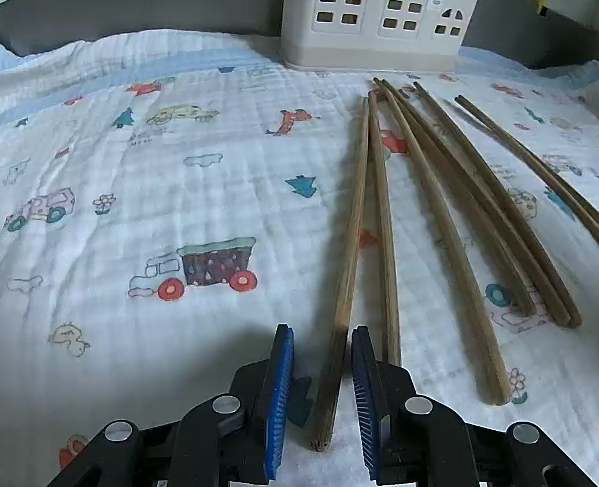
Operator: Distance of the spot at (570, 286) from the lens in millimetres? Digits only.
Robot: 151
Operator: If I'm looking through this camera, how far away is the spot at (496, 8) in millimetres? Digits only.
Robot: 359
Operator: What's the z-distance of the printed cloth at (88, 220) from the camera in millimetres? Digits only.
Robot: 161
